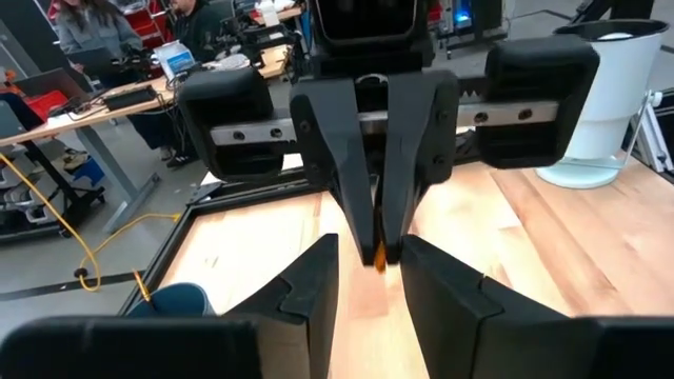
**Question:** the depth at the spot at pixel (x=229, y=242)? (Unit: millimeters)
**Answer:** 555 mm

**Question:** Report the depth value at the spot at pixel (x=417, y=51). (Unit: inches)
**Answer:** 6.5 in

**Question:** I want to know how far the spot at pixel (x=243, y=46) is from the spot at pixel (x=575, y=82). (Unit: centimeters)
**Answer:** 197.3 cm

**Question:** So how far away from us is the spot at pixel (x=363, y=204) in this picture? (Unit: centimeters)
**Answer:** 12.2 cm

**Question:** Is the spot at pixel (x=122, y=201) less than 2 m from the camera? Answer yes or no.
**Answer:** no

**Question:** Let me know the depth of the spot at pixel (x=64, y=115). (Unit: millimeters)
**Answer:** 1993 mm

